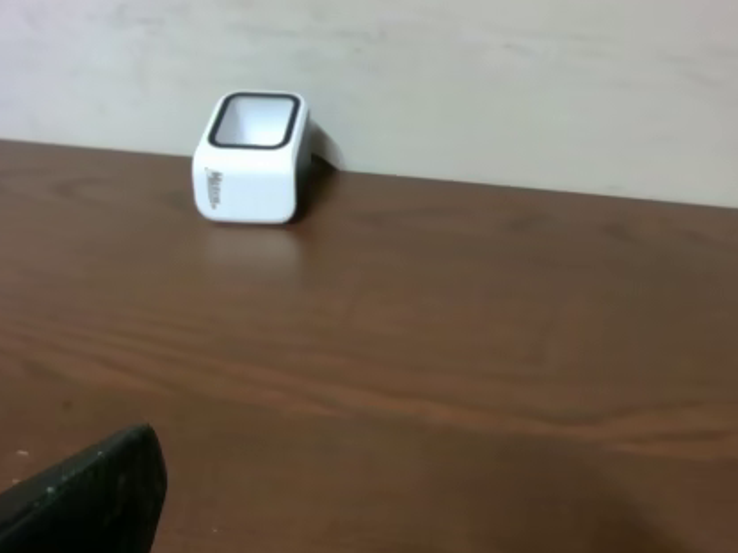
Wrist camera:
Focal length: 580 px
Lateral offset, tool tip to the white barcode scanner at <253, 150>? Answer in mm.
The horizontal offset in the image from the tool tip to the white barcode scanner at <253, 150> is 167 millimeters left.

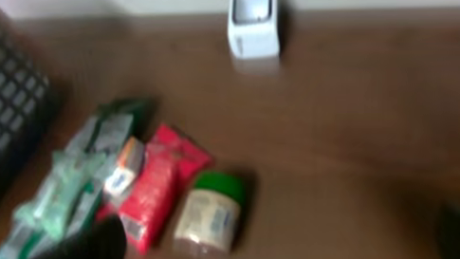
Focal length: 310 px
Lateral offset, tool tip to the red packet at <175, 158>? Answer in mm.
The horizontal offset in the image from the tool tip to the red packet at <175, 158> is 136 millimeters left.

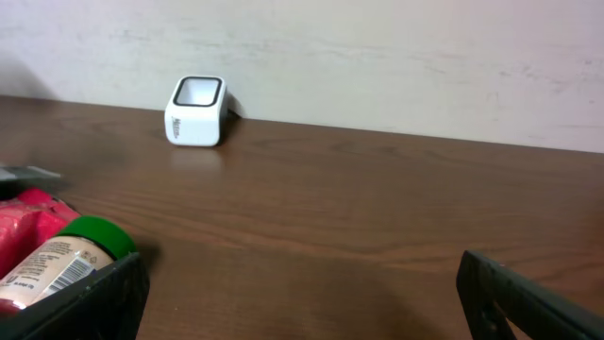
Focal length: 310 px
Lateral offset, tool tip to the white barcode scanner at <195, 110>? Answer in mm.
The horizontal offset in the image from the tool tip to the white barcode scanner at <195, 110> is 166 millimeters left.

